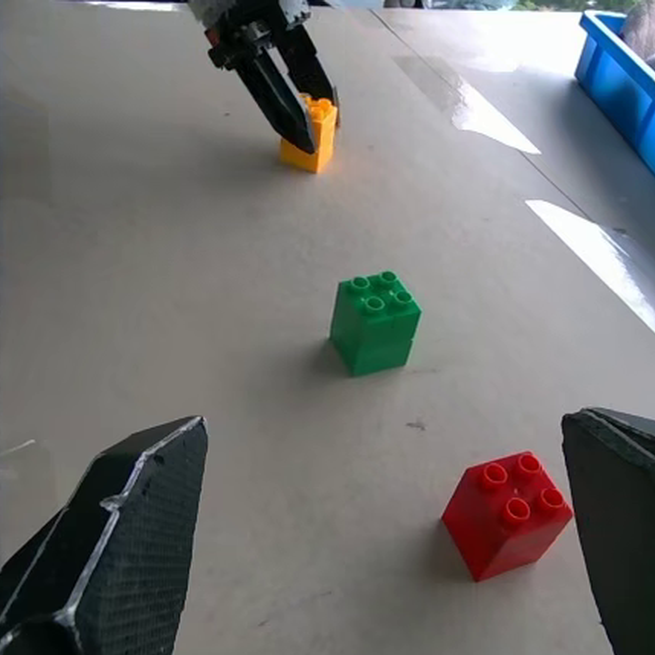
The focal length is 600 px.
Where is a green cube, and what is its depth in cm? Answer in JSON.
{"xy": [376, 321], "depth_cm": 27.4}
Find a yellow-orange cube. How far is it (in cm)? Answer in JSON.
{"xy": [322, 150], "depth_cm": 40.9}
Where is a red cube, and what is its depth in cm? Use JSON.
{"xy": [509, 515], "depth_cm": 20.4}
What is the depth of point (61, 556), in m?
0.062
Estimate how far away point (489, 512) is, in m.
0.211
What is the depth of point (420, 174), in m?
0.444
